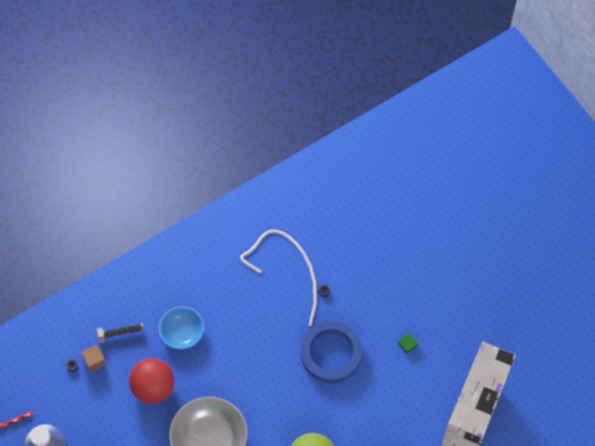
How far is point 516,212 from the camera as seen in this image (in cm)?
266.5

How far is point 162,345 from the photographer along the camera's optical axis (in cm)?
256.3

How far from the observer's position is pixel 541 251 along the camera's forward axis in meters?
2.633

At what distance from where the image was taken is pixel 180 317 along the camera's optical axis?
8.454 feet

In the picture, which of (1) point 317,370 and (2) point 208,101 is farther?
(2) point 208,101

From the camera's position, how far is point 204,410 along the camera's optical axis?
2501 mm

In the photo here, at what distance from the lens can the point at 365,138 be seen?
272.9cm

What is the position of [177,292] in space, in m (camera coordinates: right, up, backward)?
(-0.213, -0.123, -2.604)

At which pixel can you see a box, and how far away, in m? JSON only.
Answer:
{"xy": [479, 397], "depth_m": 2.326}

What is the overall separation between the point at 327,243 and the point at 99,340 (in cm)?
44.1

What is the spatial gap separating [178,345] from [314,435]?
0.299 meters

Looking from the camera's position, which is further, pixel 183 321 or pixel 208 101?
pixel 208 101

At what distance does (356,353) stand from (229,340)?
0.224 meters

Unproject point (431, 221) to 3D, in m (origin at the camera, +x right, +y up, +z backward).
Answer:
(0.243, 0.003, -2.658)

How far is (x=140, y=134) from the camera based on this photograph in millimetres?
3439

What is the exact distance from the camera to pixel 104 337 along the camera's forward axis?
2553 millimetres

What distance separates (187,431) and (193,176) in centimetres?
101.5
